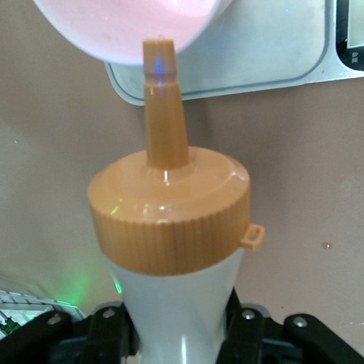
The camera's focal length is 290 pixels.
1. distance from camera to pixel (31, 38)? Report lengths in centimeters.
25.7 centimeters
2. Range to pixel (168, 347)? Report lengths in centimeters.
11.1 centimeters
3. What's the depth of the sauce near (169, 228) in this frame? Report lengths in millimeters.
76 millimeters
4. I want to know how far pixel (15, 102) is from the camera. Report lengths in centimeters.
30.3 centimeters
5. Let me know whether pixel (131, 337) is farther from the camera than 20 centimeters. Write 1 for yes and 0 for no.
0
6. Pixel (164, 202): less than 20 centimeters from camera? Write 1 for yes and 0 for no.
1
